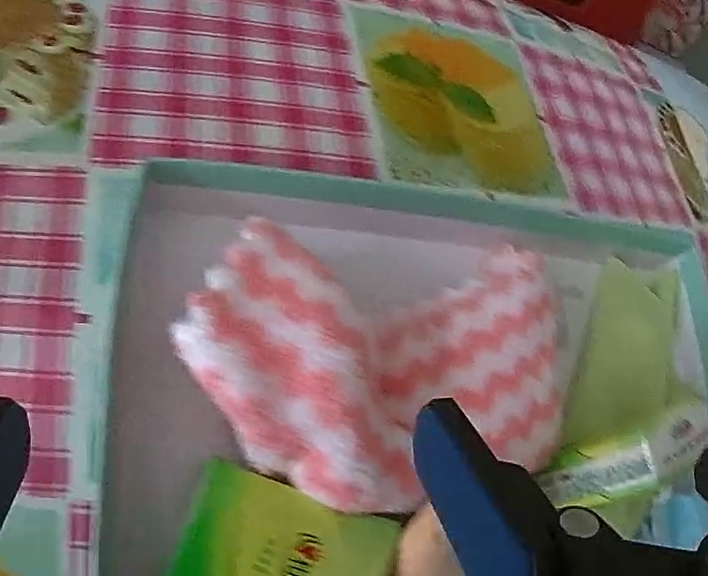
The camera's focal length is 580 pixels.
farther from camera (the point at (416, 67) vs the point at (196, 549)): The point at (416, 67)
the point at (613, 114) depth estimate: 14.0 inches
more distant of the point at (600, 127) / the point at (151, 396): The point at (600, 127)
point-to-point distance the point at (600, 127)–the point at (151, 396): 12.3 inches
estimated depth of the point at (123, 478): 6.4 inches
